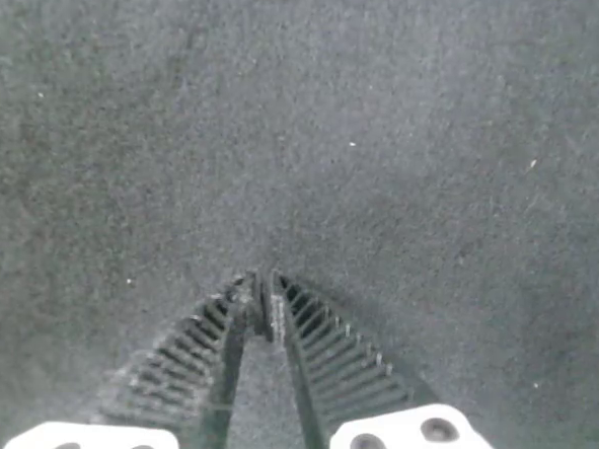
<question>What's the camera's distance to the point at (61, 392) (mm)?</question>
<answer>132 mm</answer>
<question>Compute the depth of the point at (177, 7) in camera coordinates. Give it in mm.</question>
<answer>113 mm</answer>
<question>What is the distance between the camera and the point at (485, 38) (mm)?</question>
<answer>117 mm</answer>
<question>From where this photo was taken, how far away is the point at (535, 89) (mm)?</question>
<answer>120 mm</answer>
<question>Report the depth value at the point at (222, 121). Give it in mm.</question>
<answer>119 mm</answer>
<question>distance from the point at (485, 38) to the point at (21, 278) (mm)?</question>
<answer>137 mm</answer>
<question>Depth reading at the point at (21, 278) (mm)?</question>
<answer>125 mm</answer>
<question>How far off is the point at (87, 164) from whoever took this picture (mm)?</question>
<answer>120 mm</answer>
